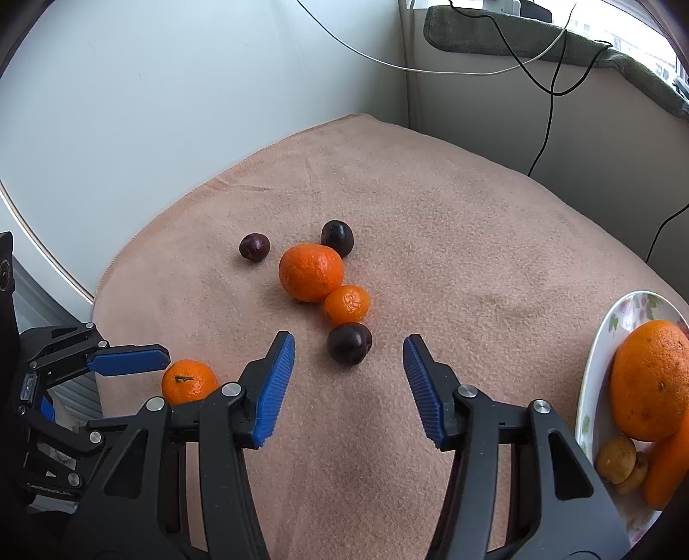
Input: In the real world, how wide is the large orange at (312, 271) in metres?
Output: 0.040
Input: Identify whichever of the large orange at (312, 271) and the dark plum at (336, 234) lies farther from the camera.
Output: dark plum
